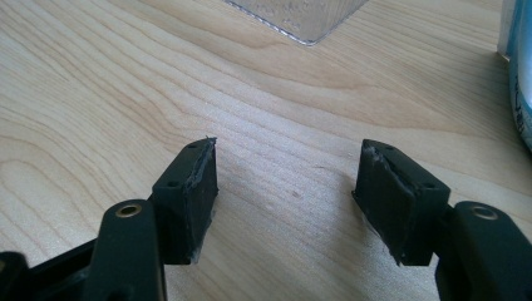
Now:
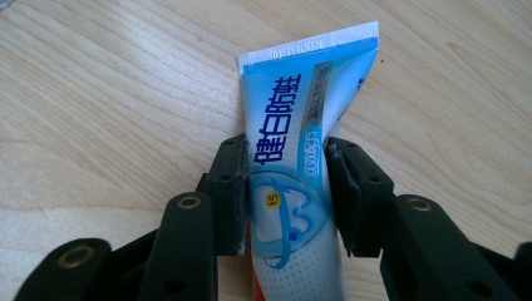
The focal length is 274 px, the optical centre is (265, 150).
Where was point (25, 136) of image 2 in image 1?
[375, 83]
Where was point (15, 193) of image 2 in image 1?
[378, 117]
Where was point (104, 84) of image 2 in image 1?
[416, 56]
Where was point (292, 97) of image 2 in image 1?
out of view
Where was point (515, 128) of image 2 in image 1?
out of view
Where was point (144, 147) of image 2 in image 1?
[458, 95]
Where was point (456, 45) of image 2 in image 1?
out of view
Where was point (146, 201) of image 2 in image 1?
[473, 131]
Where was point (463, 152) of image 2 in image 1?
out of view
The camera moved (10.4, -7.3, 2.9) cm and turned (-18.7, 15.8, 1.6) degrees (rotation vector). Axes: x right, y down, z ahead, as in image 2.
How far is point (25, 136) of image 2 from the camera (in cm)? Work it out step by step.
Same point in image 1: (375, 83)
Lens distortion: small
With the camera's turn undone = (375, 83) rotated by (18.7, -15.8, -1.6) degrees = (300, -17)
Shift in x = 300 - 25 = 275 px
Pixels from centre = 300 - 265 = 35 px
Depth = (focal length * move right - pixels from centre * move ahead) / shift = (274 * 10.4 - 35 * 2.9) / 275 = (2849.6 - 101.5) / 275 = 2748.1 / 275 = 10.0 cm
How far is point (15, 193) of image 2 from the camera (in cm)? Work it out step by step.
Same point in image 1: (378, 117)
Lens distortion: small
With the camera's turn undone = (378, 117) rotated by (18.7, -15.8, -1.6) degrees = (301, 22)
Shift in x = 301 - 15 = 286 px
Pixels from centre = 301 - 265 = 36 px
Depth = (focal length * move right - pixels from centre * move ahead) / shift = (274 * 10.4 - 36 * 2.9) / 286 = (2849.6 - 104.4) / 286 = 2745.2 / 286 = 9.6 cm
